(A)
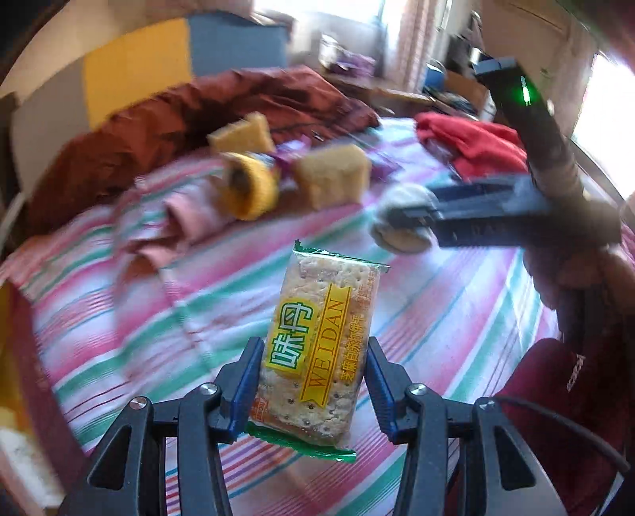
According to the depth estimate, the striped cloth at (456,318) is 21.5cm from the camera.
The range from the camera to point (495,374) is 18.1cm.
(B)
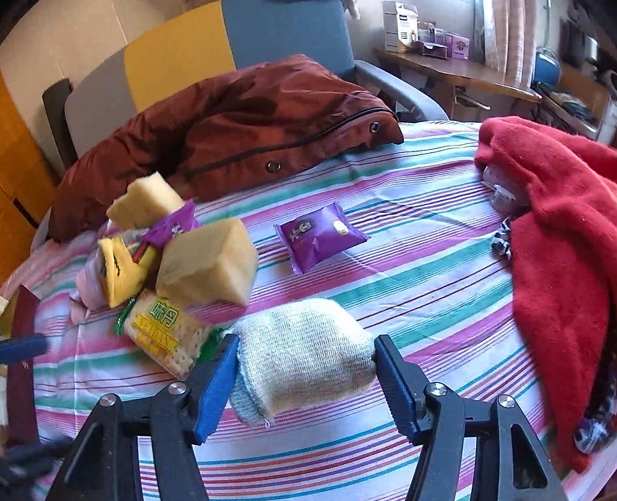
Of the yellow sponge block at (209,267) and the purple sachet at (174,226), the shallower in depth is the yellow sponge block.
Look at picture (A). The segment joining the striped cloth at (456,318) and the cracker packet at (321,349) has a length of 18.2cm.
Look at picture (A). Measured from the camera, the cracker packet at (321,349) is 10.3cm away.
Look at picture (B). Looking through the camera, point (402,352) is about 15.5cm away.
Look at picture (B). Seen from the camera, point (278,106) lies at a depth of 26.3cm.
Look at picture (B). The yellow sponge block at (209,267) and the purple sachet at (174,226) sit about 7.1cm from each other.
